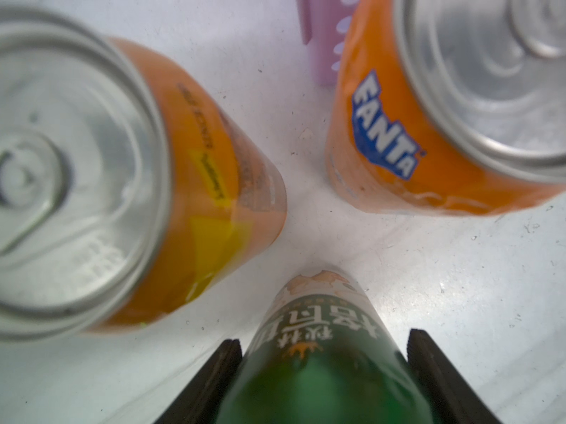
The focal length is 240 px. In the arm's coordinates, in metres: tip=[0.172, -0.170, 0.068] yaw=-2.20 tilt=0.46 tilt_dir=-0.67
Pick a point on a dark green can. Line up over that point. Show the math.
Dark green can: pixel (322, 316)
Spot straight below the gripper: (307, 296)
Error right in the picture ≈ 0.004 m
Error up in the picture ≈ 0.019 m (measured in the arm's xy plane; from this camera angle, the point appears below the landing spot)
Picture right, in the arm's axes = (cos(yaw), sin(yaw)) = (cos(-2.20), sin(-2.20)) = (-0.589, -0.808)
Picture up, in the arm's axes = (-sin(yaw), cos(yaw)) = (0.808, -0.589)
Move = error right · picture right + error up · picture up = 0.004 · (-0.589, -0.808) + 0.019 · (0.808, -0.589) = (0.013, -0.014) m
Target = tip + move = (0.172, -0.170) + (0.013, -0.014) = (0.185, -0.184) m
Length of the move = √(0.013² + (-0.014)²) = 0.019 m
Lined up before the move (within 0.02 m)? 0.019 < 0.02, so yes
